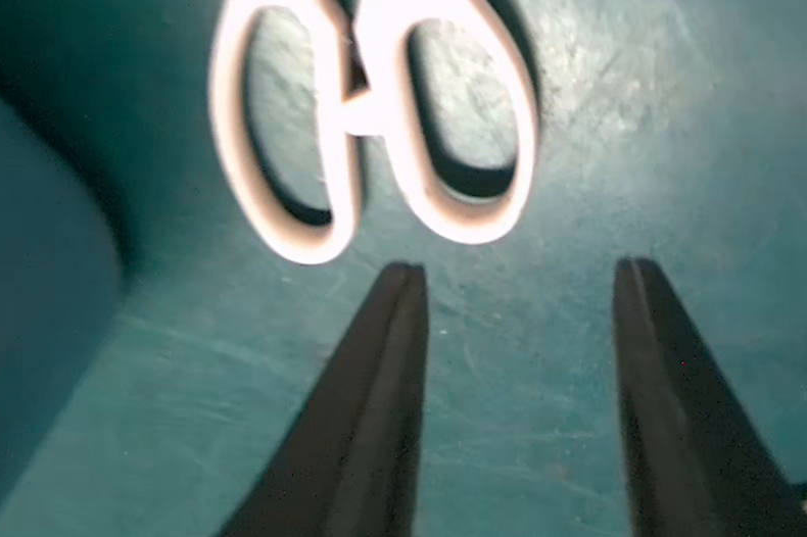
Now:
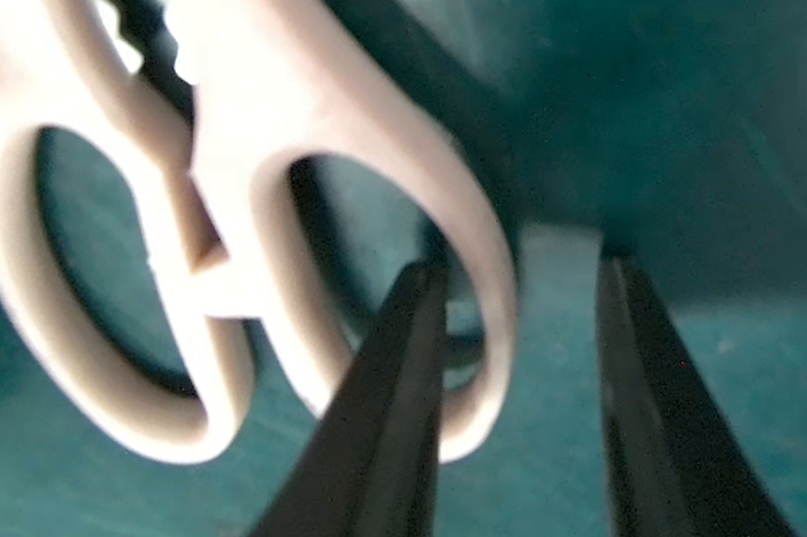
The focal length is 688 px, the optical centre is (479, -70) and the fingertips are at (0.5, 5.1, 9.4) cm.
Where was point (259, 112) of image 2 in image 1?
out of view
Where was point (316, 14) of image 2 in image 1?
out of view
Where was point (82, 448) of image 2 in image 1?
[228, 278]
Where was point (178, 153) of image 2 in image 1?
[343, 26]
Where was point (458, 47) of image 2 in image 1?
out of view
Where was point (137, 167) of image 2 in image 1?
[321, 31]
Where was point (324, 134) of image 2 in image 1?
[440, 10]
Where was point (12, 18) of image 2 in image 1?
out of view
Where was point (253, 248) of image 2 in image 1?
[389, 82]
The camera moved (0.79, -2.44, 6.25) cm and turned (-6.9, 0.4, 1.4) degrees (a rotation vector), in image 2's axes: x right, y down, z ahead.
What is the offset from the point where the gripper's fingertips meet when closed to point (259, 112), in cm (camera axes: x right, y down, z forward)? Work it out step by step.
Same point in image 1: out of view, so can't triangulate
Depth by eye ~ 7.8 cm
Right of the camera ~ -2.5 cm
Down from the camera ~ 1.9 cm
From the fingertips = (right, down, depth) - fingertips = (-2.5, 1.9, 7.8) - (0.5, 5.1, 9.4) = (-3.0, -3.2, -1.6) cm
Between the fingers? no
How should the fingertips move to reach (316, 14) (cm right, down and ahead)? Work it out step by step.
Same point in image 1: out of view, so can't triangulate
Depth by eye ~ 7.5 cm
Right of the camera = (x - centre x) * depth / focal length = (316 - 479) * 7.5 / 688 = -1.8 cm
Down from the camera = (y - centre y) * depth / focal length = (14 - (-70)) * 7.5 / 688 = 0.9 cm
From the fingertips = (right, down, depth) - fingertips = (-1.8, 0.9, 7.5) - (0.5, 5.1, 9.4) = (-2.3, -4.2, -1.9) cm
Between the fingers? no
